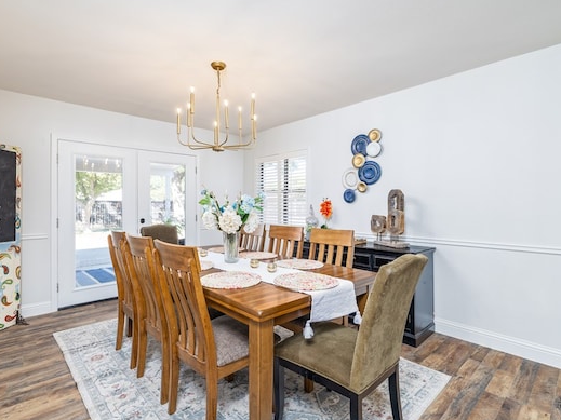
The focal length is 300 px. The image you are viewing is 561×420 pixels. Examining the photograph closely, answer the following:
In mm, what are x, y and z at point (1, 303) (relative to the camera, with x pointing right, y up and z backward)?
(-2763, -930, -2874)

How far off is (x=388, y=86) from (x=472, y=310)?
7.52 ft

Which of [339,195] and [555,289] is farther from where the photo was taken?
[339,195]

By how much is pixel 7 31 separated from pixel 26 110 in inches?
57.8

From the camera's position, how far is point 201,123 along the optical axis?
14.6ft

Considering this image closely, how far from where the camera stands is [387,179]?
344 centimetres

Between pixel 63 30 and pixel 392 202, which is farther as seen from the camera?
pixel 392 202

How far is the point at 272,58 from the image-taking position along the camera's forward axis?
8.17 feet

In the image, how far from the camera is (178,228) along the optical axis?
447 centimetres

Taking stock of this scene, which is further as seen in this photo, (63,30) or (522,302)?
(522,302)

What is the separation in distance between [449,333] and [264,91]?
3013 mm

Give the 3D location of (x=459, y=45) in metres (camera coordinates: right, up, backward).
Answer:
(1.38, 1.27, -2.41)

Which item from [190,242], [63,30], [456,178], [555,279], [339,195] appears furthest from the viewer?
[190,242]

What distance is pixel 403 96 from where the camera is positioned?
328 centimetres

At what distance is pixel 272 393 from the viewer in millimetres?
1610

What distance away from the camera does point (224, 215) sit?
2200mm

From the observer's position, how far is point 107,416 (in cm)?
175

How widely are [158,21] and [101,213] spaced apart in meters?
2.66

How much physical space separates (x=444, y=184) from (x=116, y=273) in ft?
10.3

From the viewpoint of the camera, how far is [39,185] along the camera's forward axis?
329cm

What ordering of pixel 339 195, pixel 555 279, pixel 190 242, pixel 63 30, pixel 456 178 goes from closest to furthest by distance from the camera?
pixel 63 30 → pixel 555 279 → pixel 456 178 → pixel 339 195 → pixel 190 242

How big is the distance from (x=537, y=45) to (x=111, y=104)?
4157 millimetres

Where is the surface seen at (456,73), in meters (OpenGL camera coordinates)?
(1.63, 1.27, -2.92)
